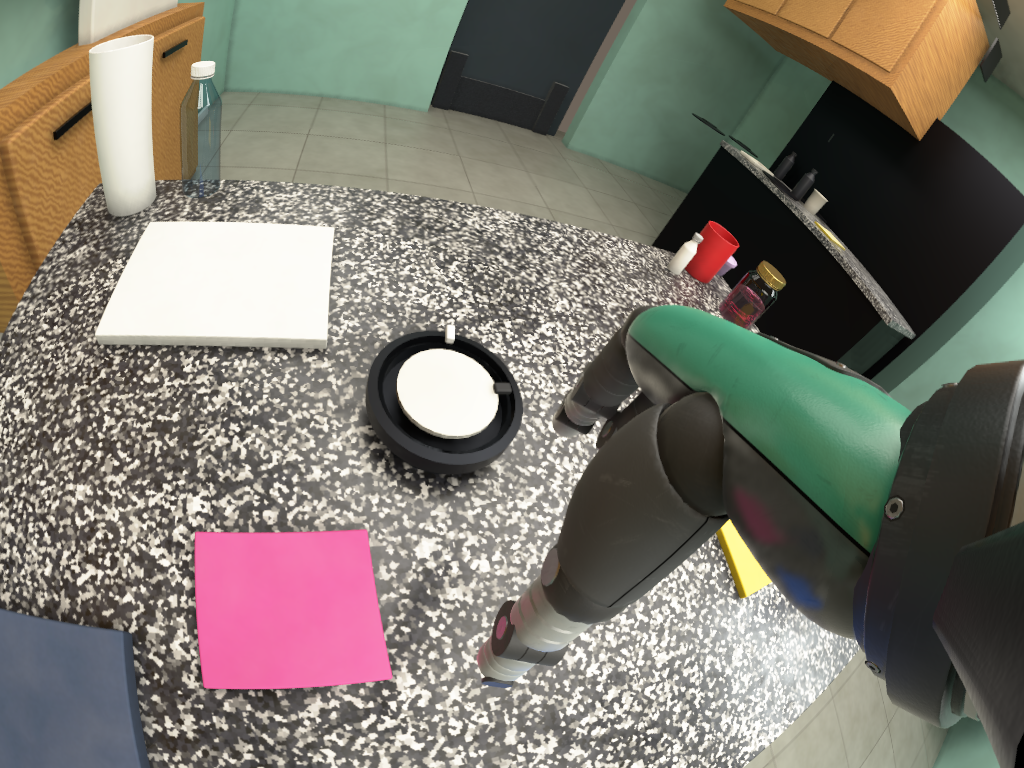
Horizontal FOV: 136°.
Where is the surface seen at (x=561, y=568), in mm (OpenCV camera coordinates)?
(14, 53, 116)

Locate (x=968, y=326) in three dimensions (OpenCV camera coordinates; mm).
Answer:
(3145, -396, 1758)

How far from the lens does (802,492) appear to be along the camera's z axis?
61 millimetres

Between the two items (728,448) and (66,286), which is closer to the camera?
(728,448)

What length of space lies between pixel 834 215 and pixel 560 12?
8.466 ft

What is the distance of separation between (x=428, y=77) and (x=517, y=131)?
0.94 m

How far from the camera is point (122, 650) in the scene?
0.16 m

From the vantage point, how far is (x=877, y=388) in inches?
2.93

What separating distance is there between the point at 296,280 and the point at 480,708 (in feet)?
1.36

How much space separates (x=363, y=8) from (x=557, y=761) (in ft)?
11.74

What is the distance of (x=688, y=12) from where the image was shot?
96.26 inches

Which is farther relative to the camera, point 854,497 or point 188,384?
point 188,384

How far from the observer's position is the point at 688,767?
0.25 metres

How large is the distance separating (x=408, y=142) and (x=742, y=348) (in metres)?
2.92

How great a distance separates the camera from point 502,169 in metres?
2.65

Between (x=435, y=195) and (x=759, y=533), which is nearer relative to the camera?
(x=759, y=533)

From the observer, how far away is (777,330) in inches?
73.68

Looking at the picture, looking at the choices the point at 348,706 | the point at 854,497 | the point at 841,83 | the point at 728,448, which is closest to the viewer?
the point at 854,497

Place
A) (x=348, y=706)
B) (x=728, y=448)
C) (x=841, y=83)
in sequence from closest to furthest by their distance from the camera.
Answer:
(x=728, y=448) → (x=348, y=706) → (x=841, y=83)

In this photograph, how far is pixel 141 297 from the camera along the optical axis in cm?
30.5

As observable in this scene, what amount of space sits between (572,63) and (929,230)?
9.876ft

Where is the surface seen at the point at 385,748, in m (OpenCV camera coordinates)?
(-0.084, 0.241, 0.206)

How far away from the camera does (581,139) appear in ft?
11.28
